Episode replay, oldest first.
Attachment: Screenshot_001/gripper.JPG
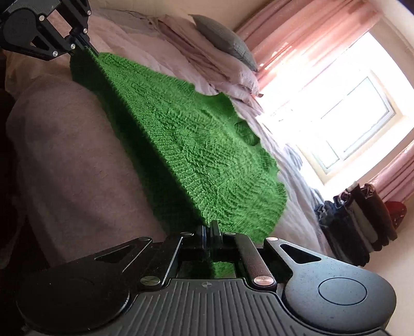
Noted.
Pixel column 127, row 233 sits 147mm from the camera.
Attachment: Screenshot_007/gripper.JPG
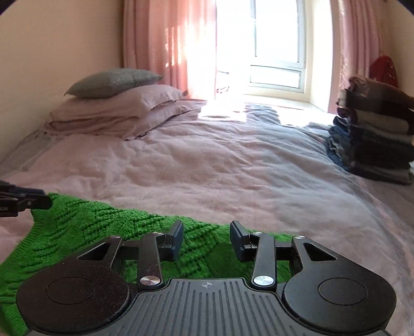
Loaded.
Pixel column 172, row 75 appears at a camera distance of 1630mm.
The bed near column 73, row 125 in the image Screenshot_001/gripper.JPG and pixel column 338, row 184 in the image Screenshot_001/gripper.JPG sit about 2557mm from each other.
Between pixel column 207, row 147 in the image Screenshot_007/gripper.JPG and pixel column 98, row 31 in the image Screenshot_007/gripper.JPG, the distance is 1790mm.
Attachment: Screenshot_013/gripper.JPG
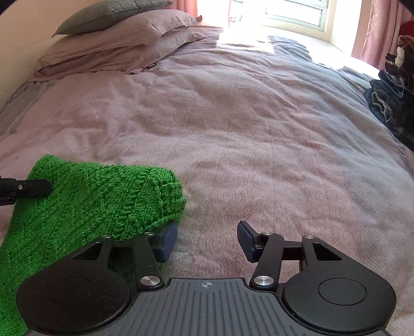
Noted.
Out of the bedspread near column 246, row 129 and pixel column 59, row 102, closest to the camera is the bedspread near column 246, row 129.
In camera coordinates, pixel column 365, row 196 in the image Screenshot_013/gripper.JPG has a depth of 190mm.
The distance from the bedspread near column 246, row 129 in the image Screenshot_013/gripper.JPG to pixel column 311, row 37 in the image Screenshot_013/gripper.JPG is 2315mm.
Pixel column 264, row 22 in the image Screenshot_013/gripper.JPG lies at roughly 1647mm from the camera.
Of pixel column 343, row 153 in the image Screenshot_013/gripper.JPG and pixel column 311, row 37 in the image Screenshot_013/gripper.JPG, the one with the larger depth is pixel column 311, row 37 in the image Screenshot_013/gripper.JPG.
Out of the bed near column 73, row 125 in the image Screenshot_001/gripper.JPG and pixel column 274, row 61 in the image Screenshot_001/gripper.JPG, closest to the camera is the bed near column 73, row 125 in the image Screenshot_001/gripper.JPG.
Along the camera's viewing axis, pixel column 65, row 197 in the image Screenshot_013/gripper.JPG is 148mm out.
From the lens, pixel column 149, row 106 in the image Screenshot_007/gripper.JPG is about 699mm away.
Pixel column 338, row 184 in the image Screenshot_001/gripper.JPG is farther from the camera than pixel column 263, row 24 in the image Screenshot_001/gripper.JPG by 440mm.
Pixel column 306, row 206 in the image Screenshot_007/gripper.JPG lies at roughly 305mm from the camera.
